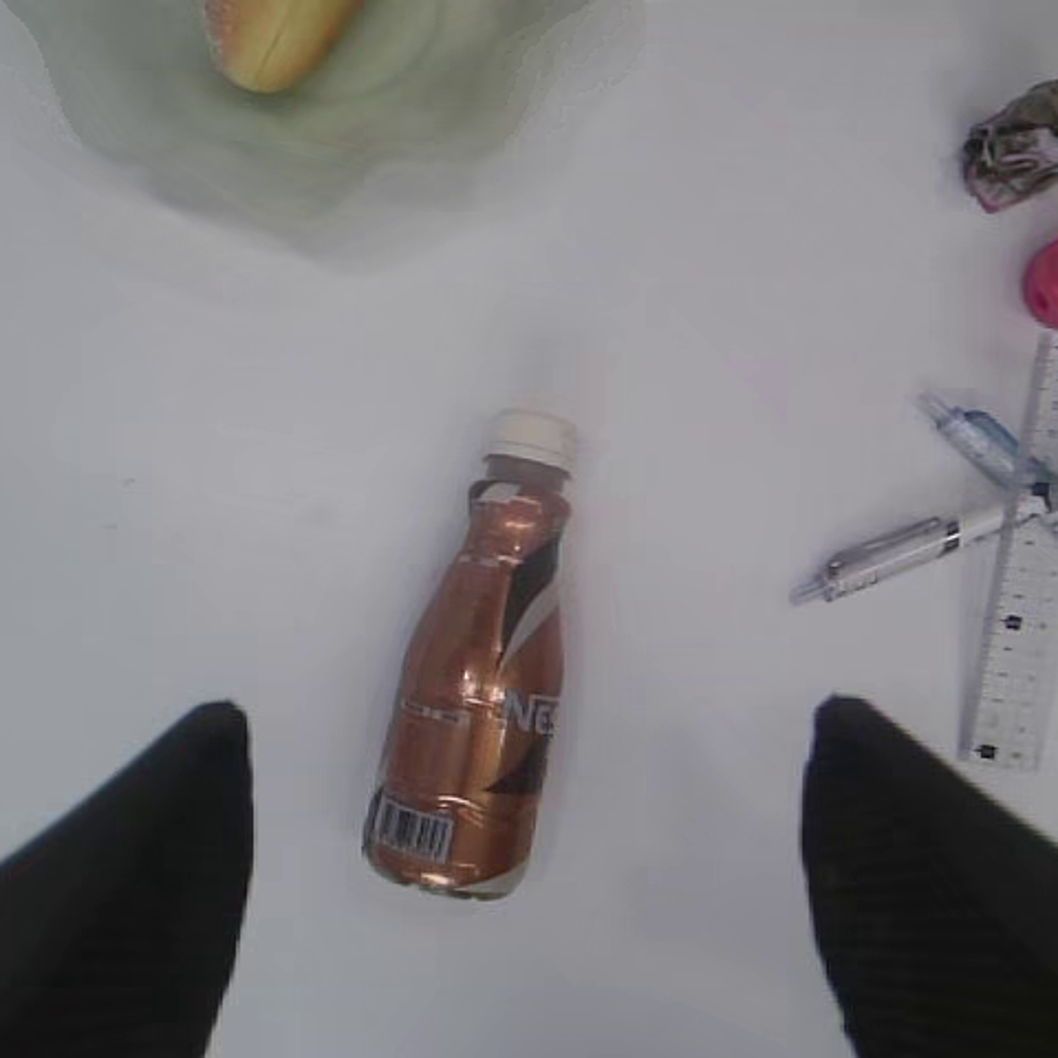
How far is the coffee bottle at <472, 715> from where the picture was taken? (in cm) 35.8 centimeters.
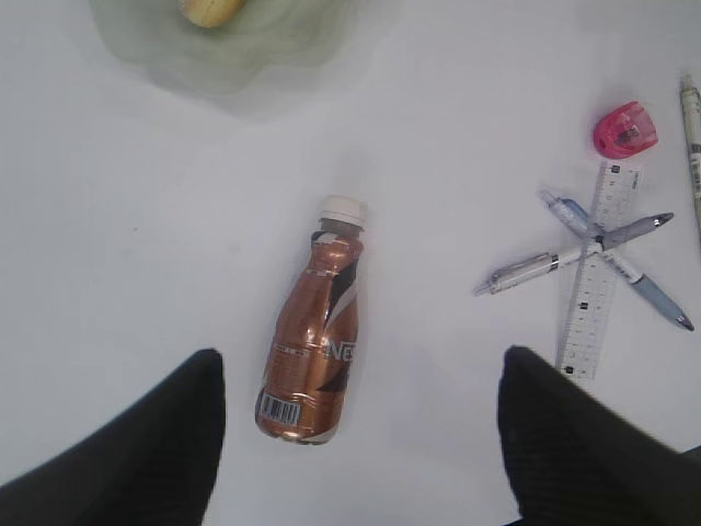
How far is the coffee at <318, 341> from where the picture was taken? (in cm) 35.0 centimeters.
